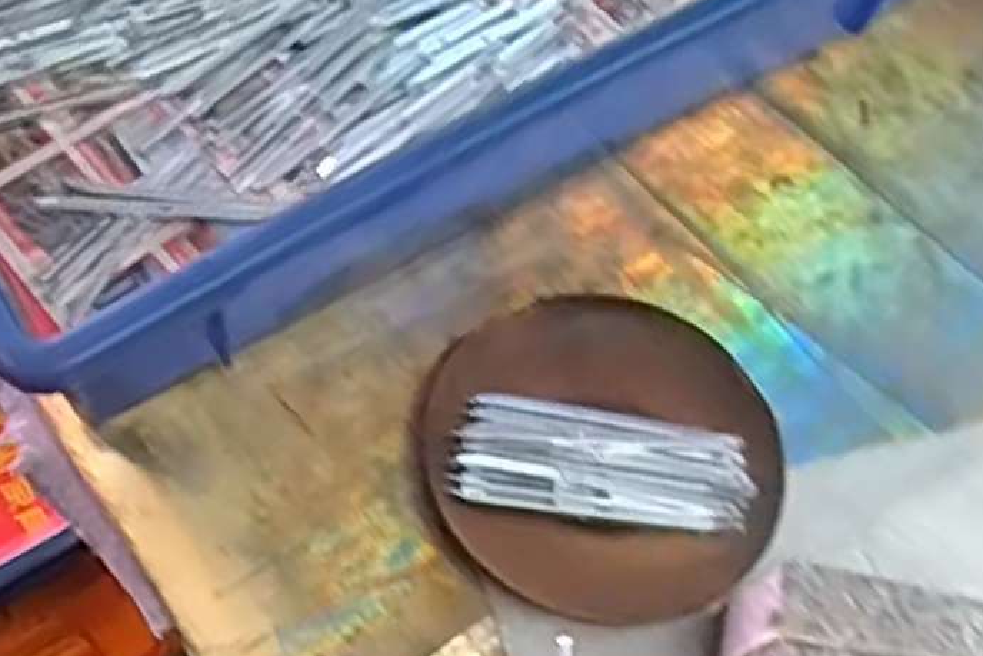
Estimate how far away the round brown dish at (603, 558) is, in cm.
37.0
